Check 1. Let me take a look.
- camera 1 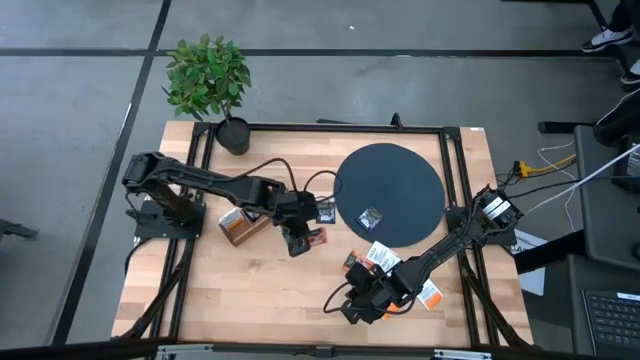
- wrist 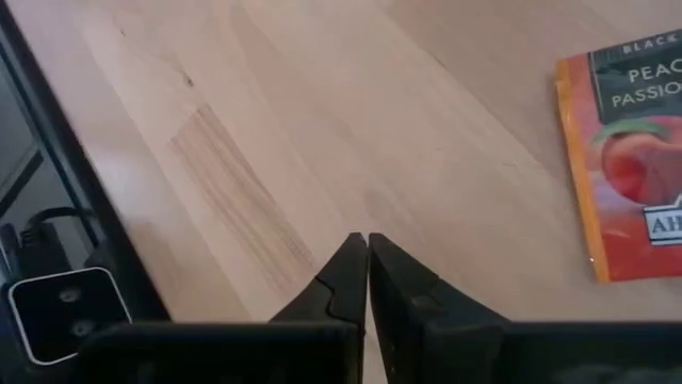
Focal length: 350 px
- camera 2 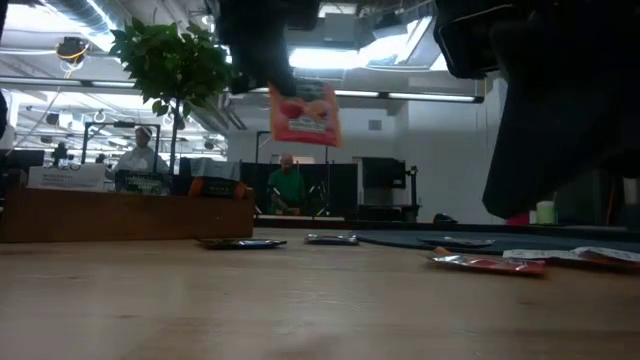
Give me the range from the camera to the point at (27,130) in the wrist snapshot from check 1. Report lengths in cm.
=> 24.5 centimeters
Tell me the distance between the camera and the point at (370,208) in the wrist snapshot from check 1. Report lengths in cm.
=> 14.6 centimeters
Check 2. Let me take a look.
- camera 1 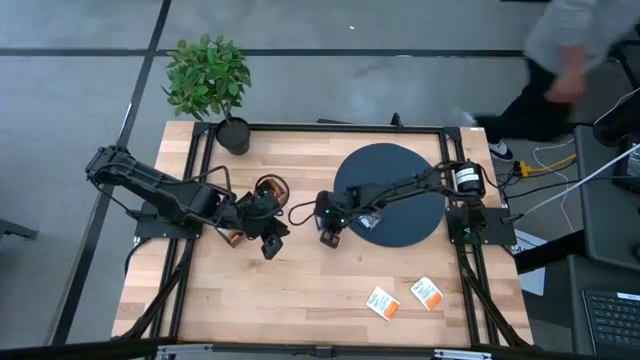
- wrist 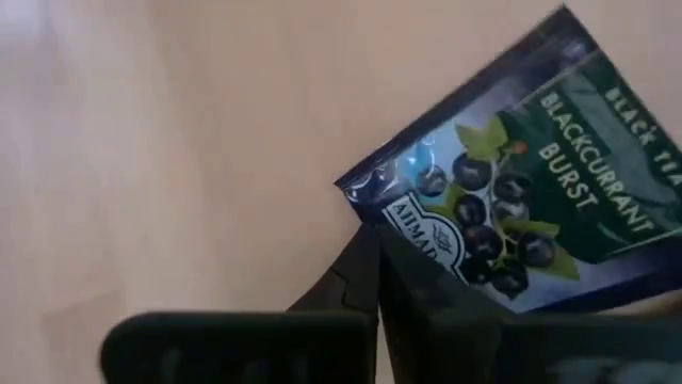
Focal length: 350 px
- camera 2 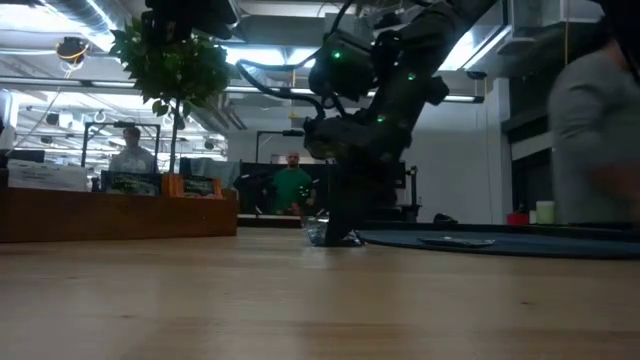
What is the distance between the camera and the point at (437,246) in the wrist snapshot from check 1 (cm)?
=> 13.5 centimeters
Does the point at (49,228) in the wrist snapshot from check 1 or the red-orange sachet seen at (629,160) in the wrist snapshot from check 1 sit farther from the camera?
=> The point at (49,228) in the wrist snapshot from check 1
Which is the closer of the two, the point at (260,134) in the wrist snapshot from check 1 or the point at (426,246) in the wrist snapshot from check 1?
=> The point at (426,246) in the wrist snapshot from check 1
